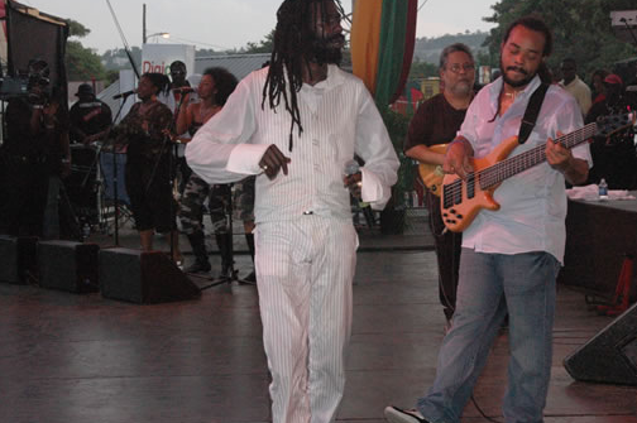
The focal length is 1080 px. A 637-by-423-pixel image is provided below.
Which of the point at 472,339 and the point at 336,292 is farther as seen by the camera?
the point at 472,339

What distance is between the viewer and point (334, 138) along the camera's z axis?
4.19 metres

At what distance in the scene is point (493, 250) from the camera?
4.74m

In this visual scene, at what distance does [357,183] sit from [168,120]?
259 inches

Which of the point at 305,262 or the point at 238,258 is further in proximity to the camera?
the point at 238,258

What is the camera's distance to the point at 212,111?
9.96m

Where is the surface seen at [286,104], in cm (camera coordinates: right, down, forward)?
(-12, -41, 411)

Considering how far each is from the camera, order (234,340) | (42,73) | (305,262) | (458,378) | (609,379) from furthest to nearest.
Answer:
(42,73) > (234,340) > (609,379) > (458,378) > (305,262)

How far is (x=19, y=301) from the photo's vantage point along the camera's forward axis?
9.56 meters

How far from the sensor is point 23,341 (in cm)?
764

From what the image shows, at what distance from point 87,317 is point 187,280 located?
1.09 m

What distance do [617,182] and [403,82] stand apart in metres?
3.15

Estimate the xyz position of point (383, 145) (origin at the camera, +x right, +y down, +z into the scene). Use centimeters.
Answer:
(26, -26, 430)

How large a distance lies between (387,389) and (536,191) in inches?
71.4

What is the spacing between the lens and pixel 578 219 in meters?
9.14

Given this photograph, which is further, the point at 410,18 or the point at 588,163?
the point at 410,18

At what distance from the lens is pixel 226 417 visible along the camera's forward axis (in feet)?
18.0

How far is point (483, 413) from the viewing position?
17.7 ft

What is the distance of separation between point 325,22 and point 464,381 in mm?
1784

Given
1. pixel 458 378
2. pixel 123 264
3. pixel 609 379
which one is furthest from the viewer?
pixel 123 264

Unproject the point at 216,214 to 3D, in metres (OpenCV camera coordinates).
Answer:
(-0.94, 0.02, 9.96)

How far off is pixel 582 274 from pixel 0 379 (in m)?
4.98

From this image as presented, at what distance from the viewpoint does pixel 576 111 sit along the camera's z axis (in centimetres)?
475
